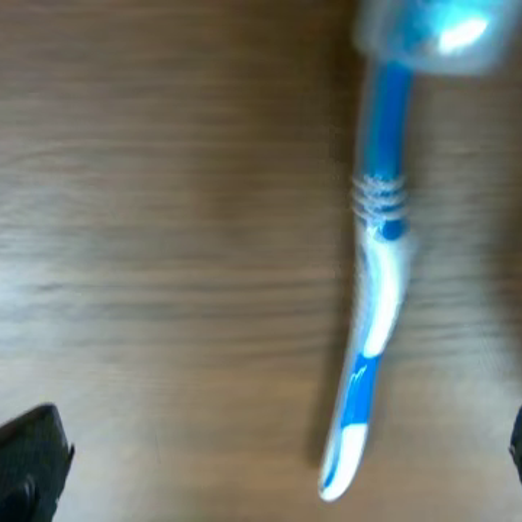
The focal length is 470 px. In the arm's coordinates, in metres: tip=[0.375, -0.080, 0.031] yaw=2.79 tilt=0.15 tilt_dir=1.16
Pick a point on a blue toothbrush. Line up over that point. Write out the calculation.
Blue toothbrush: at (421, 35)
Where the gripper would land: (294, 304)
Offset right in the image ~ 0.019 m
Offset up in the image ~ 0.069 m
Image right, in the arm's axes = (cos(yaw), sin(yaw)) = (cos(2.79), sin(2.79)) = (-0.939, 0.344)
Image up, in the arm's axes = (-sin(yaw), cos(yaw)) = (-0.344, -0.939)
Move = offset right * image right + offset up * image up = 0.019 * (-0.939, 0.344) + 0.069 * (-0.344, -0.939) = (-0.042, -0.058) m
Goal = tip + move = (0.375, -0.080) + (-0.042, -0.058) = (0.333, -0.138) m
Distance to move = sqrt((-0.042)**2 + (-0.058)**2) = 0.072 m
Lined up before the move (within 0.02 m)? 0.072 >= 0.02, so no
